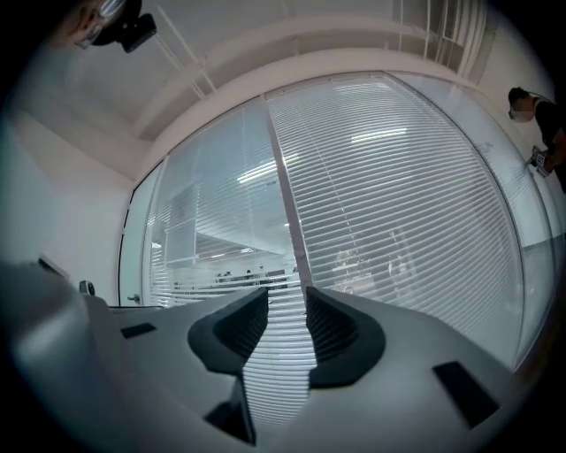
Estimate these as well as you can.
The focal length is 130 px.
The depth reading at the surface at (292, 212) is 42 cm.
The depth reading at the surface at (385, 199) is 35 cm.
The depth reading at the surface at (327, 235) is 37 cm.
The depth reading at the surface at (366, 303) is 7 cm.
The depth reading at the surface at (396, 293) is 27 cm.
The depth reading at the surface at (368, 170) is 39 cm.
